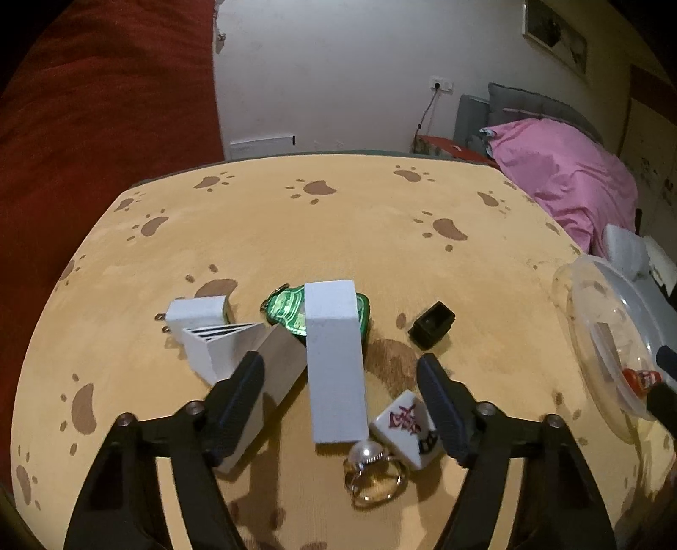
- which nearer the paw-print table at pixel (338, 220) vs the white charger plug at pixel (196, 313): the white charger plug
- deeper object, the green tag at pixel (287, 308) vs the white striped block at pixel (216, 346): the green tag
- the mahjong tile at pixel (408, 427) distance from lens: 11.8 cm
- depth gap the small black cap at pixel (431, 325) vs the long white block at pixel (334, 360): 2.5 cm
- deeper object, pixel (428, 205) vs pixel (524, 397): pixel (428, 205)
- range to pixel (278, 179): 33.2 cm
- proximity winner pixel (144, 173) vs pixel (366, 139): pixel (144, 173)
- pixel (201, 204) depth (from camera): 28.9 cm
